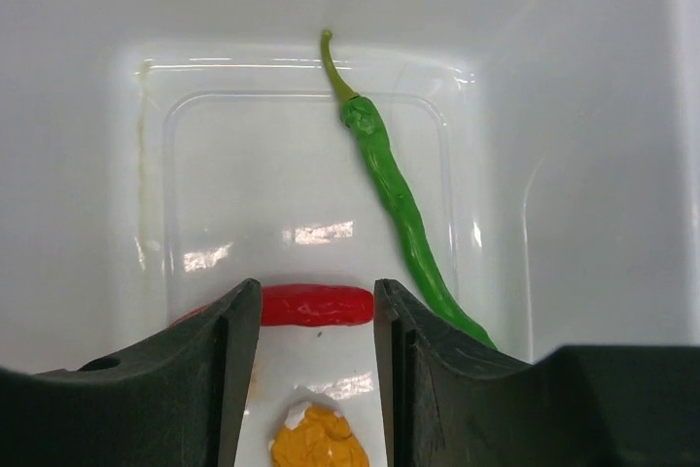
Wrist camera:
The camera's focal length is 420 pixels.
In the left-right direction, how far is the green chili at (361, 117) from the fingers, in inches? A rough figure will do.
About 1 in to the right, I think.
